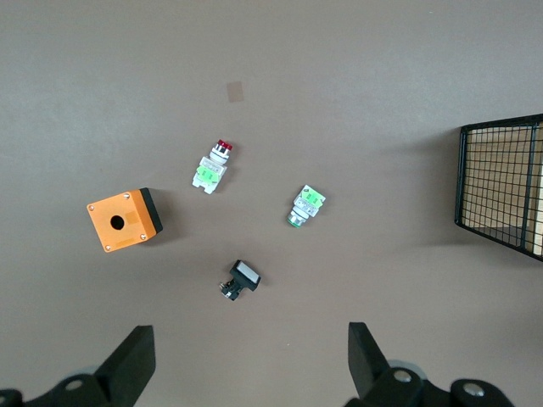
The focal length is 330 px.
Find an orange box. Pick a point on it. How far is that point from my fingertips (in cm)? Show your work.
Where the fingertips would meet: at (253, 331), depth ≈ 16.4 cm
Orange box: at (125, 220), depth ≈ 48.2 cm
Forward = object depth - fingertip depth = 48.2 - 16.4 = 31.8 cm
Right of the fingertips ≈ -20.9 cm
Down from the fingertips ≈ -4.3 cm
Distance = √(forward² + right² + down²) = √(31.8² + (-20.9)² + (-4.3)²) = 38.3 cm
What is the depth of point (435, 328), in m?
0.565
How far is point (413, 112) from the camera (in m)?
0.504
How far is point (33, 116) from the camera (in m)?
0.523
